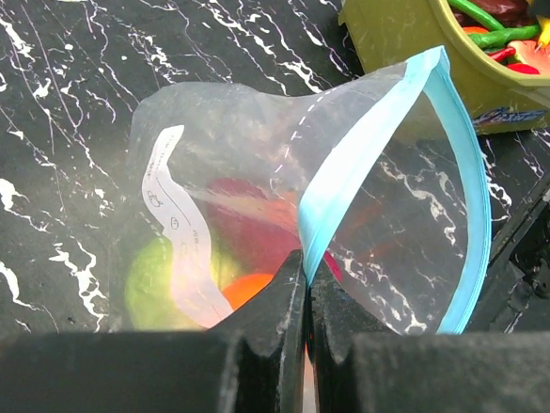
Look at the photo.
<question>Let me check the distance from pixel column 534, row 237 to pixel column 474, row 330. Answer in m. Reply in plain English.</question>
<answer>Estimated: 0.164 m.</answer>
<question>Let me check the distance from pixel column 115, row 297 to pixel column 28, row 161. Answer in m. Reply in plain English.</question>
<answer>Estimated: 0.138 m.</answer>
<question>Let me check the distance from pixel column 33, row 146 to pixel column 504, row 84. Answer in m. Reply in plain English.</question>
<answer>Estimated: 0.414 m.</answer>
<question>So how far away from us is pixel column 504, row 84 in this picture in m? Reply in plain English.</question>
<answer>Around 0.342 m.</answer>
